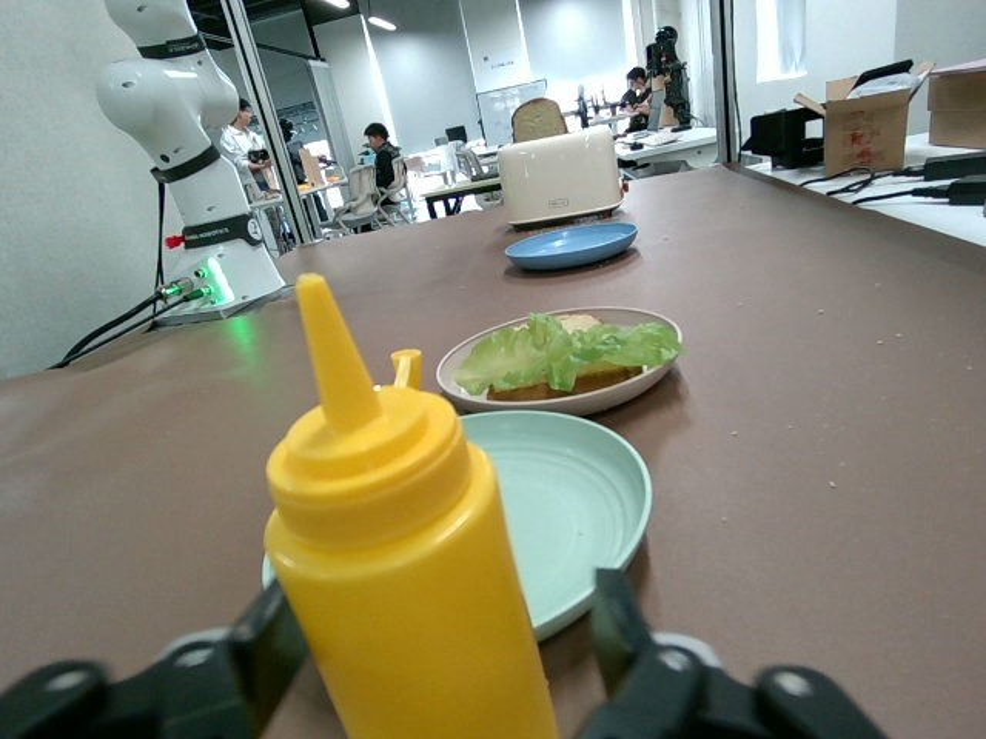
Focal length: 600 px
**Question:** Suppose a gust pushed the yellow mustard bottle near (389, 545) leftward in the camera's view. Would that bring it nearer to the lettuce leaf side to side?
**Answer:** no

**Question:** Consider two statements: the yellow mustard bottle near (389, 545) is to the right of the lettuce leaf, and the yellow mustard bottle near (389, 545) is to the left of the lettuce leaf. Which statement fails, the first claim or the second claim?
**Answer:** the first claim

